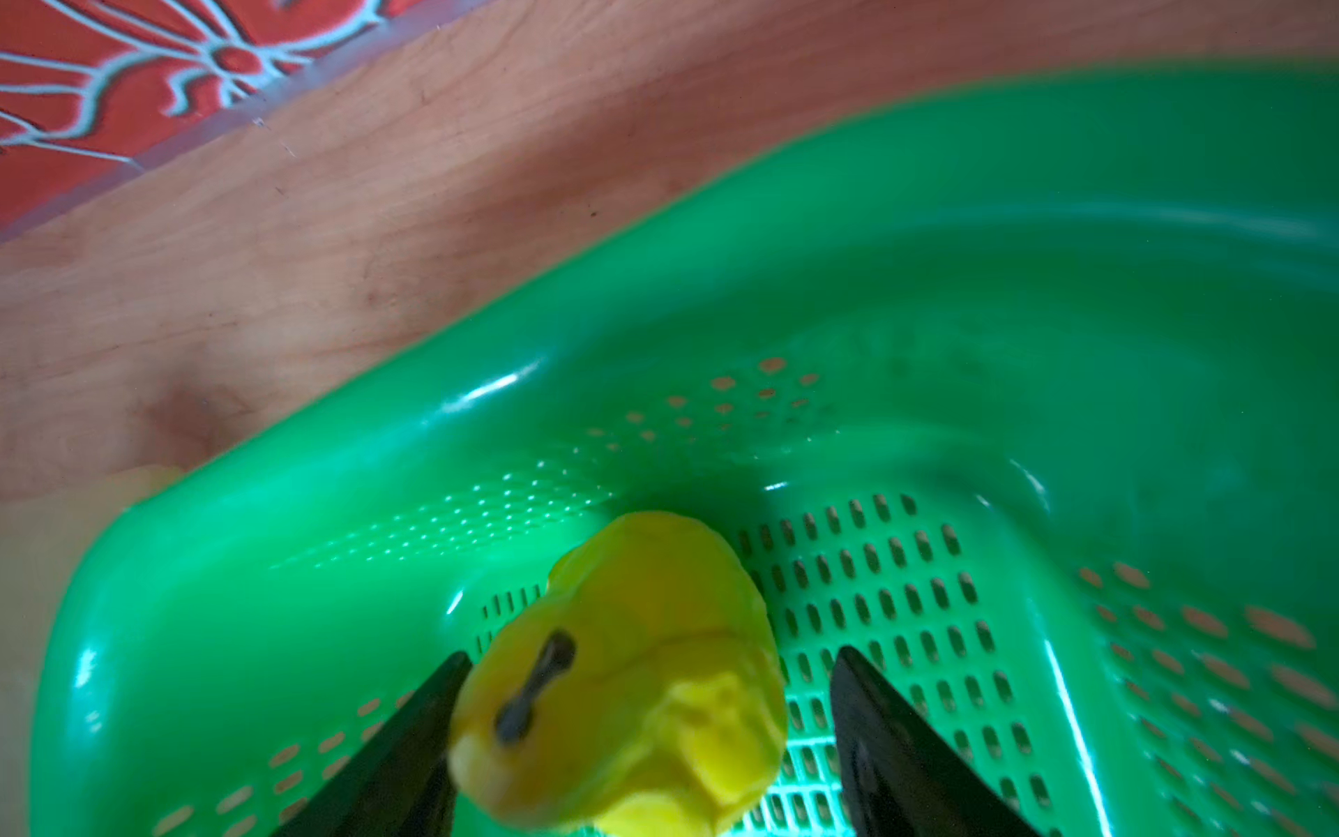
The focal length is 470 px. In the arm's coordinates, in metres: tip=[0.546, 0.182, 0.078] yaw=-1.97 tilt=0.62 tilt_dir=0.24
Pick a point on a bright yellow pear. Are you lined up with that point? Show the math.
Bright yellow pear: at (631, 674)
Going straight down, the gripper lands at: (658, 675)
Error right in the picture ≈ -0.001 m
Error up in the picture ≈ 0.004 m
Picture right, in the arm's axes = (cos(yaw), sin(yaw)) = (cos(-1.97), sin(-1.97)) = (-0.389, -0.921)
Picture up, in the arm's axes = (-sin(yaw), cos(yaw)) = (0.921, -0.389)
Move = error right × picture right + error up × picture up = -0.001 × (-0.389, -0.921) + 0.004 × (0.921, -0.389) = (0.004, -0.001) m
New position = tip + move = (0.546, 0.182) + (0.004, -0.001) = (0.550, 0.181) m
Distance to move = √(0.004² + (-0.001)²) = 0.004 m
Lined up (within 0.02 m)? 0.004 < 0.02, so yes
